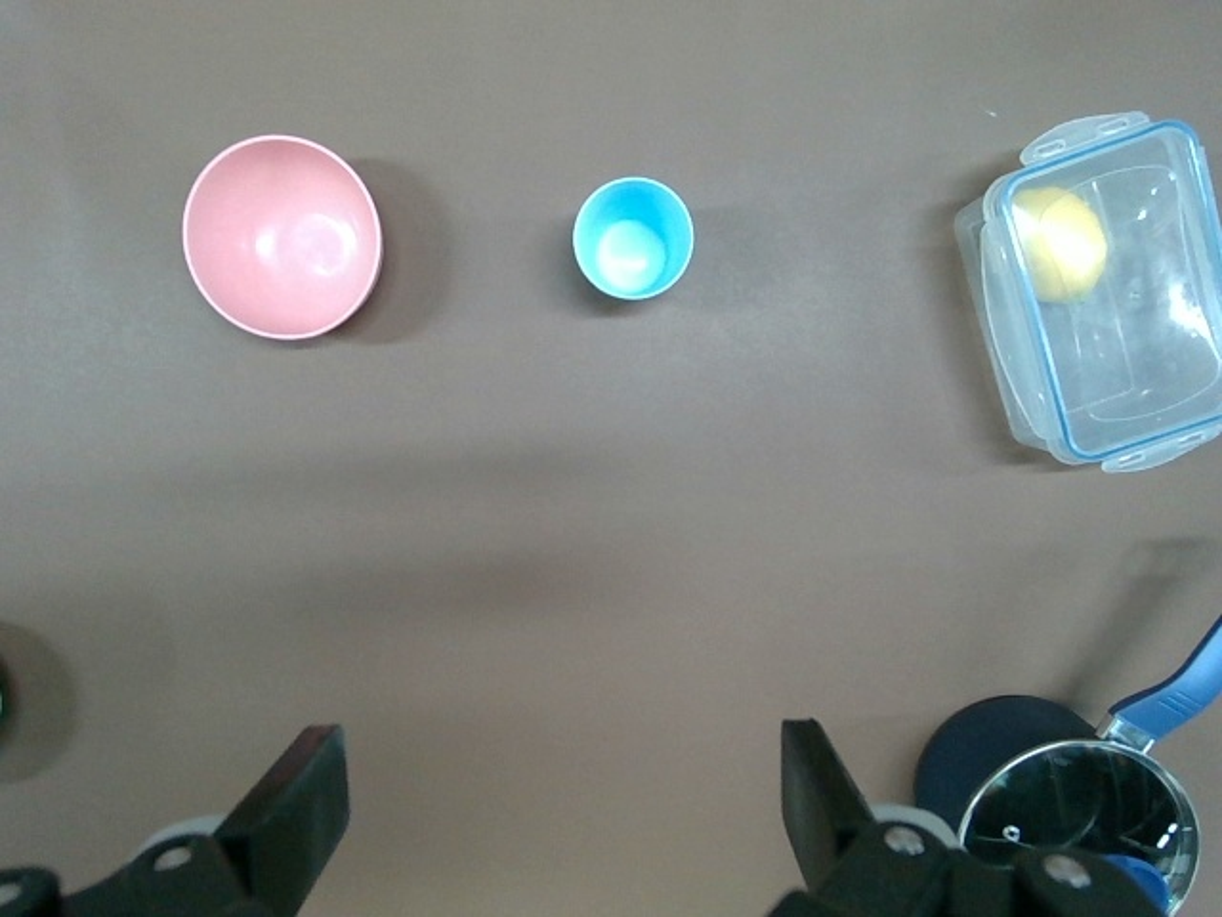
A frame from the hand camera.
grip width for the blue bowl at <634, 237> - 8.1cm.
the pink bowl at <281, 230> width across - 13.3cm.
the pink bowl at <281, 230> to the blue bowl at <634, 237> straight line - 25.8cm.
